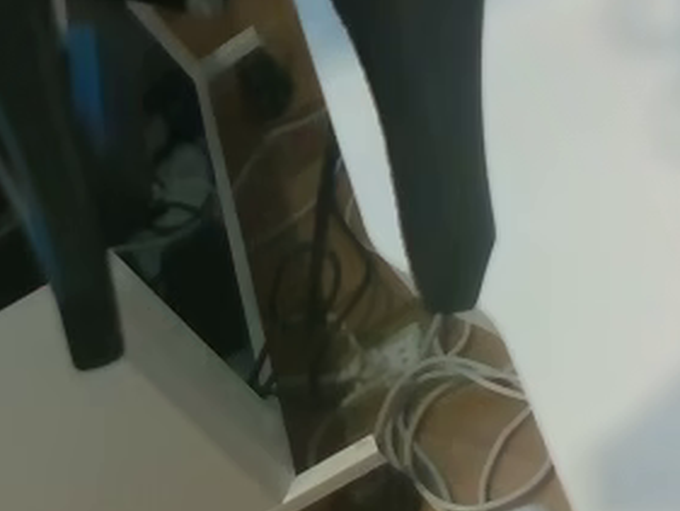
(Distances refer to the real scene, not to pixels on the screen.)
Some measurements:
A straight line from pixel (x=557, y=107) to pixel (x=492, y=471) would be 106.1 cm long.
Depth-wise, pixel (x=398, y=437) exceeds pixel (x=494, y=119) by 109.9 cm.
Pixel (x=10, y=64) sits 18.2 cm from the camera.
